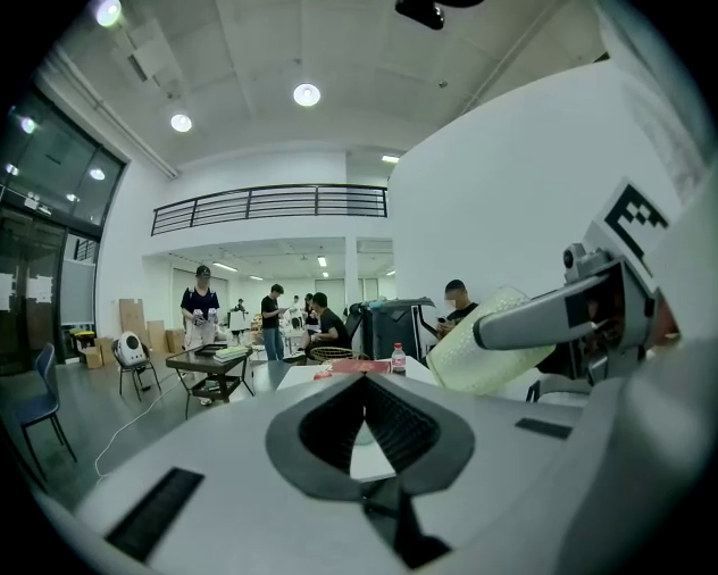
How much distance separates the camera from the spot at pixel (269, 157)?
342.2 centimetres.

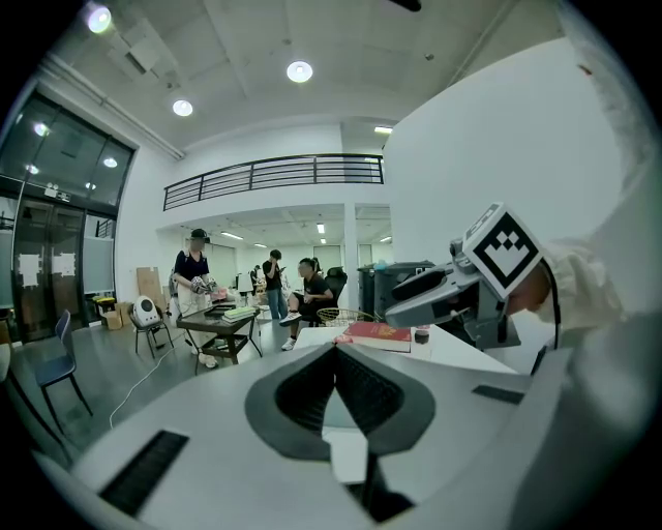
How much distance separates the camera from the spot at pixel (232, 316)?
116.0 centimetres.

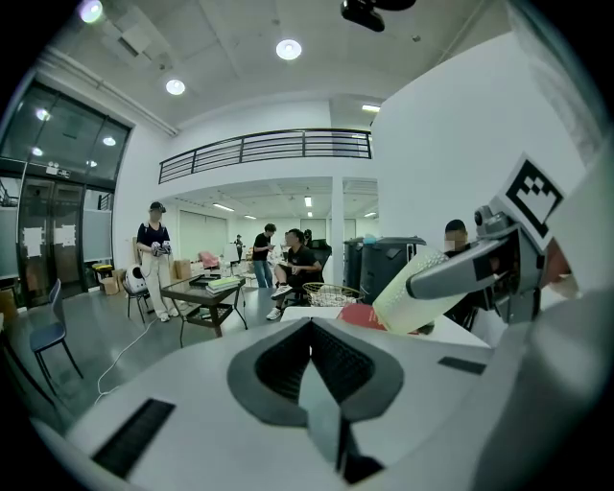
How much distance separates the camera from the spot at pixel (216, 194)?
374.9 centimetres.

